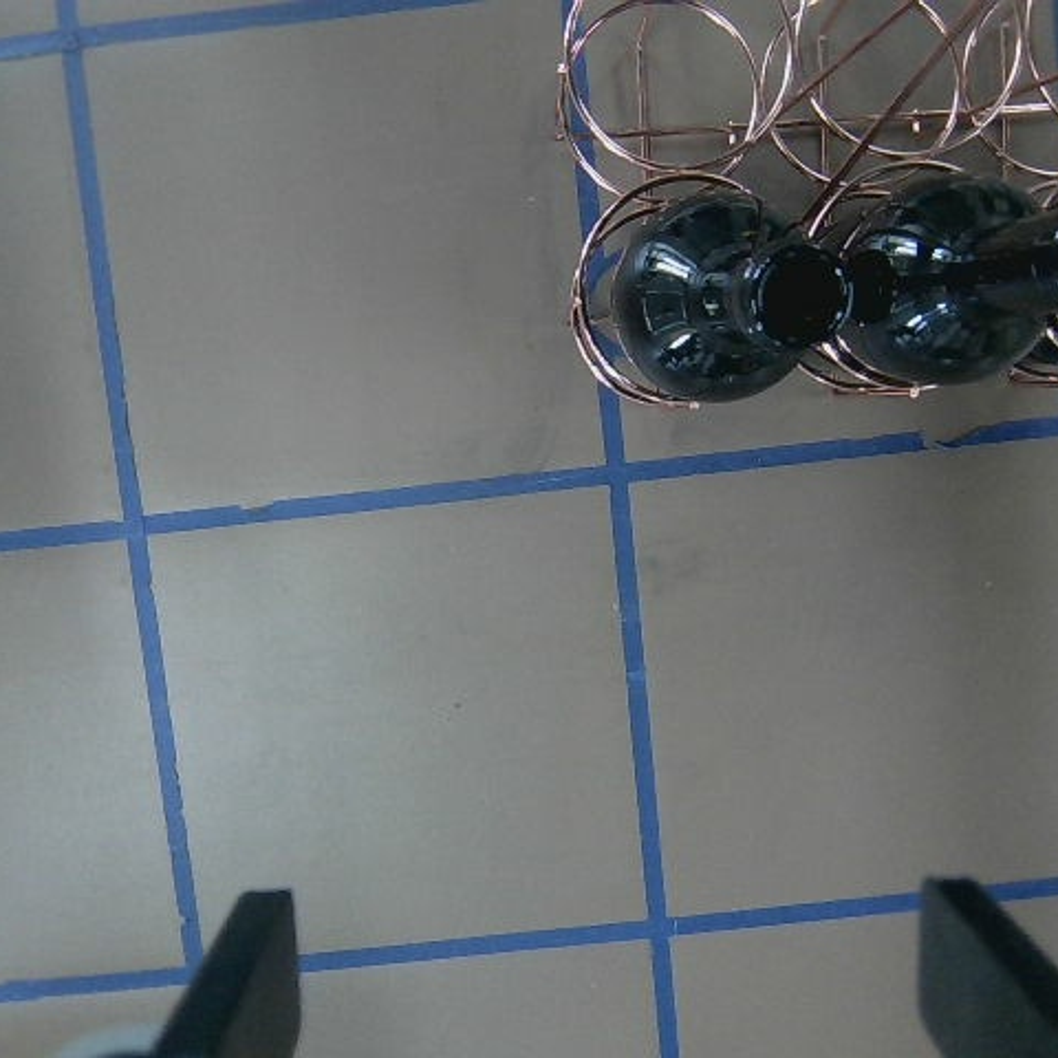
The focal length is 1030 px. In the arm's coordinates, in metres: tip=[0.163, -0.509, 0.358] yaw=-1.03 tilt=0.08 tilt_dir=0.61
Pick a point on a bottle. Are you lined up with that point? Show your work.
Bottle: at (957, 265)
Where the gripper would land: (555, 617)
Gap right in the image ≈ 0.125 m
Gap up in the image ≈ 0.131 m
Image right, in the arm's axes = (cos(yaw), sin(yaw)) = (cos(-1.03), sin(-1.03)) = (0.515, -0.857)
Image up, in the arm's axes = (-sin(yaw), cos(yaw)) = (0.857, 0.515)
Move = gap right × image right + gap up × image up = 0.125 × (0.515, -0.857) + 0.131 × (0.857, 0.515) = (0.177, -0.040) m
Goal = tip + move = (0.163, -0.509) + (0.177, -0.040) = (0.340, -0.549) m
Distance to move = √(0.177² + (-0.040)²) = 0.181 m
Lined up (within 0.02 m)? 0.181 ≥ 0.02, so no
